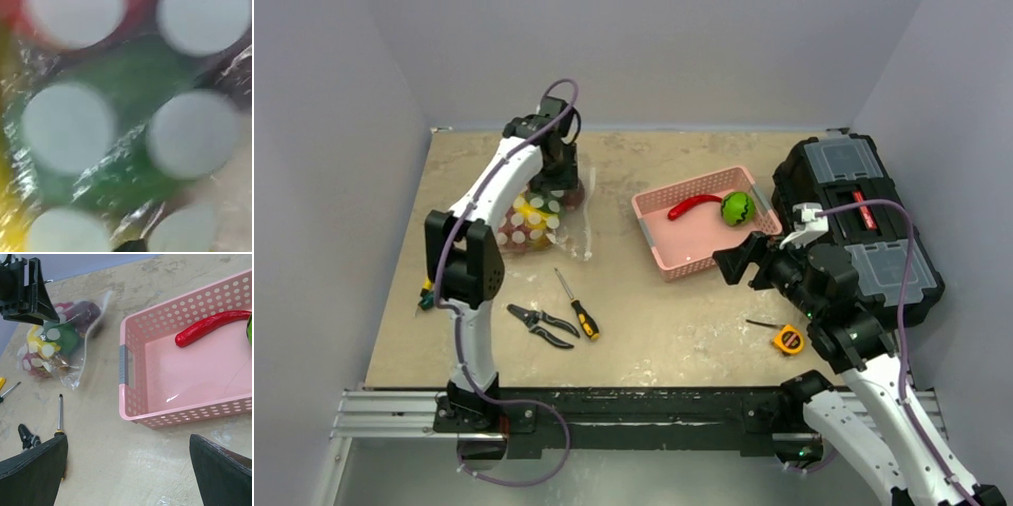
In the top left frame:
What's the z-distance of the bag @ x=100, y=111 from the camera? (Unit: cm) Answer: About 16.8 centimeters.
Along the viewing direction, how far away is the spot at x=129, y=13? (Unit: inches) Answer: About 6.4 inches.
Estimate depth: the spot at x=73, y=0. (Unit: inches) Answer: About 6.5 inches.
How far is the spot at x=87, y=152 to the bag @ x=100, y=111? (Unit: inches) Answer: About 0.6 inches.
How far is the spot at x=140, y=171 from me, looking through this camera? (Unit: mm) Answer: About 173 millimeters.
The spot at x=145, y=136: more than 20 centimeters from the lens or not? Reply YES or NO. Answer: NO.
